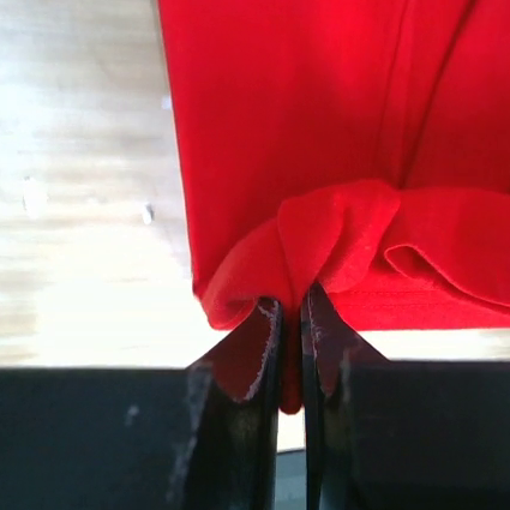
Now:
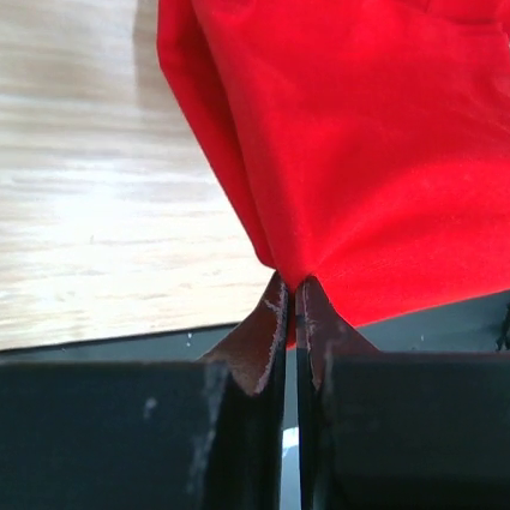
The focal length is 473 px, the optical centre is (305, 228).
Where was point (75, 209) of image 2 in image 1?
hidden
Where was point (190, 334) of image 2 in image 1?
hidden
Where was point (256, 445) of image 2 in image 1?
on the gripper
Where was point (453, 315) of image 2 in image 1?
hidden
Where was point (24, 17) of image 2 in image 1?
[2, 286]
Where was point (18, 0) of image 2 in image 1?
out of view
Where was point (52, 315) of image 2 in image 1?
hidden
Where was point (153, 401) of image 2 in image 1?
on the gripper
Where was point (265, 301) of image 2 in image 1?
on the gripper
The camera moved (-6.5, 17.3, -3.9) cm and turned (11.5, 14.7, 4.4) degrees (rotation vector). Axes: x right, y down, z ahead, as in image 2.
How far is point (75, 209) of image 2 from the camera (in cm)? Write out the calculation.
Same point in image 1: hidden, so can't triangulate
Depth by eye ≈ 24.7 cm
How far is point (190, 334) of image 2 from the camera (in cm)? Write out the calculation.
Same point in image 1: hidden, so can't triangulate
Depth by eye ≈ 30.9 cm
